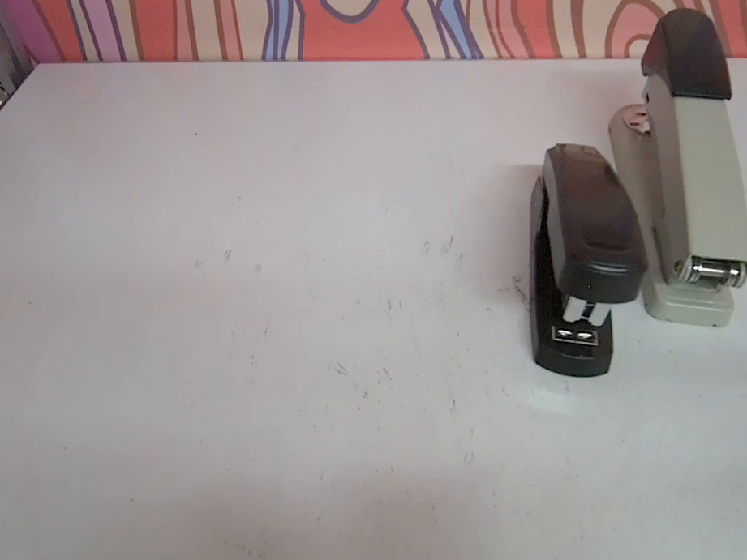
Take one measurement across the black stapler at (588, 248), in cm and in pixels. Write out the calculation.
True size ≈ 9.7 cm
Edges: (587, 376), (590, 147)
Size in the image = sqrt((590 - 587)^2 + (376 - 147)^2) = 229 px
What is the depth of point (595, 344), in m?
0.209
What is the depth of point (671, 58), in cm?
25.1
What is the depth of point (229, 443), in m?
0.198
